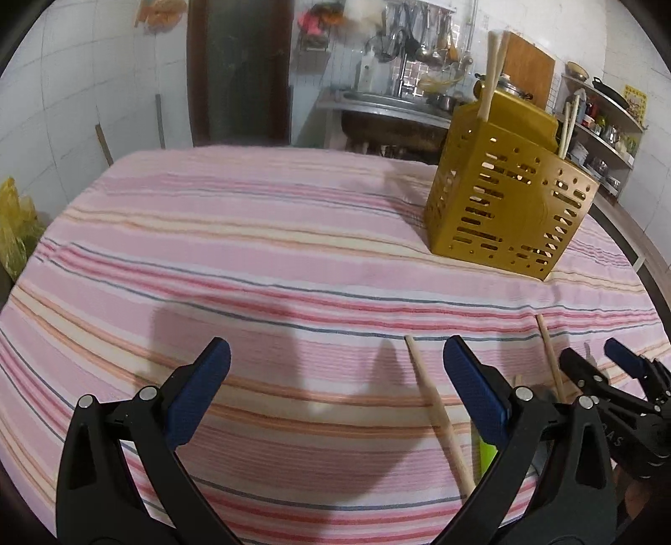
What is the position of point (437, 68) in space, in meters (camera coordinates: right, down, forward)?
(0.546, -1.065, 1.000)

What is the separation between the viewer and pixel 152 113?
3.526ft

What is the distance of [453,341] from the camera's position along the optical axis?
104mm

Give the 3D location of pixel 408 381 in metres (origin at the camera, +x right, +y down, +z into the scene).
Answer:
(0.043, 0.068, 0.139)

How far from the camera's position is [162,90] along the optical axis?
3.446ft

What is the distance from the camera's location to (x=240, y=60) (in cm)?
101.8

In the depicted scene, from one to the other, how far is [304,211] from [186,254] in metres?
0.117

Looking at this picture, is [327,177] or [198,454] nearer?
[198,454]

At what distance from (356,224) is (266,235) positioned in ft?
0.270

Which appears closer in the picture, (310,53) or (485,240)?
(485,240)

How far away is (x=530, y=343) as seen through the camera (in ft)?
0.518

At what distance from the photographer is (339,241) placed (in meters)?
0.219

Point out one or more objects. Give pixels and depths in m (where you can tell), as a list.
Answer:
- sink [386,105]
- table [252,252]: 0.199 m
- yellow bag [13,227]
- gold slotted utensil holder [508,197]: 0.175 m

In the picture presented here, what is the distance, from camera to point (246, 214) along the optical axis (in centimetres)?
23.2

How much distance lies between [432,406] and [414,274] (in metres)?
0.104

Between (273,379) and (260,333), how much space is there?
3.2 cm

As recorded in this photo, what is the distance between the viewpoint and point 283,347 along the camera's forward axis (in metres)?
0.147

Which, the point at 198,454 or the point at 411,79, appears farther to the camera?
the point at 411,79
